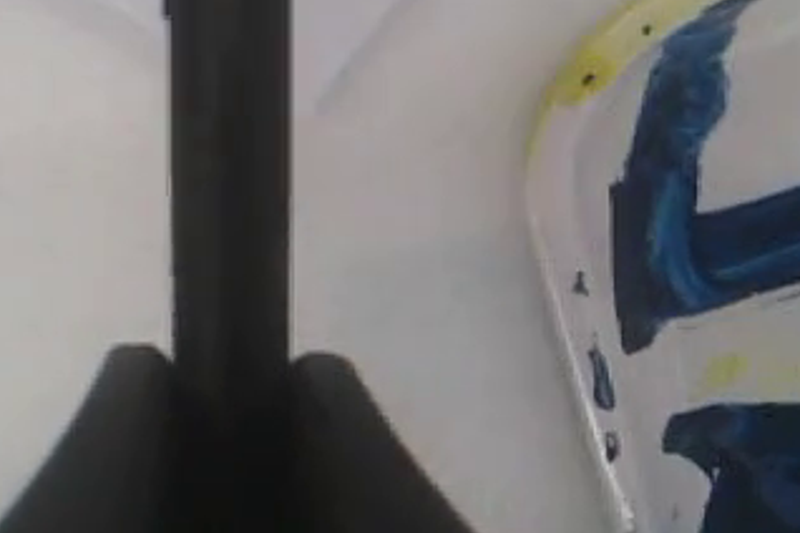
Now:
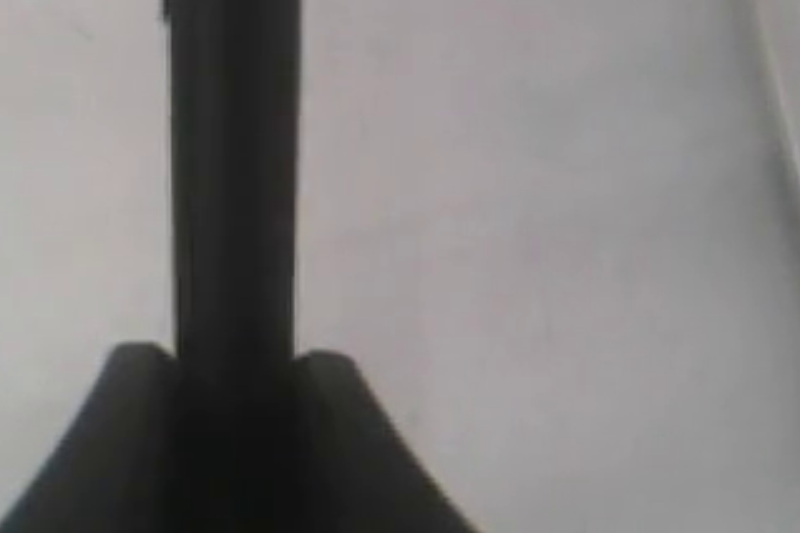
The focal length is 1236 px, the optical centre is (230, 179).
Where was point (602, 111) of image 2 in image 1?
[414, 291]
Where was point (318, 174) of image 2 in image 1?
hidden
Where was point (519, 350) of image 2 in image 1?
hidden
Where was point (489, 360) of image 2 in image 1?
hidden
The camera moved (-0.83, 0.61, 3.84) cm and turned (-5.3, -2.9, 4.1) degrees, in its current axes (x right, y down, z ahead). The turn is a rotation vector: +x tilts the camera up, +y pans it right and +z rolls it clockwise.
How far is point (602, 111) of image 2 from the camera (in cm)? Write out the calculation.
Same point in image 1: (414, 291)
Lens distortion: small
Corrected for the turn = (414, 291) rotated by (5.3, 2.9, -4.1) degrees = (481, 161)
Disparity in x = 481 - 602 = -121 px
Pixels from centre = 481 - 230 = 251 px
Depth = (focal length * move right - pixels from centre * move ahead) / disparity = (1236 * (-0.83) - 251 * 3.84) / (-121) = (-1025.88 - 963.84) / (-121) = -1989.72 / (-121) = 16.4 cm
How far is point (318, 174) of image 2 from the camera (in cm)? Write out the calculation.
Same point in image 1: hidden, so can't triangulate
Depth: about 16.9 cm
